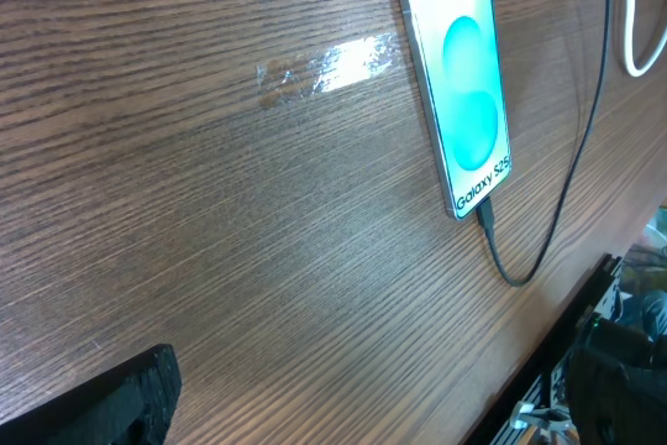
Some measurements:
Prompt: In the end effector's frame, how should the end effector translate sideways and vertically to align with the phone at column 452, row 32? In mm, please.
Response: right 42 mm / up 70 mm

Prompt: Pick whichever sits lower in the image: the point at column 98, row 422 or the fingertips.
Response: the point at column 98, row 422

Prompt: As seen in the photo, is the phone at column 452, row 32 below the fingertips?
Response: no

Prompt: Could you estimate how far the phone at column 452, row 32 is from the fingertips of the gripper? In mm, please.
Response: 194 mm

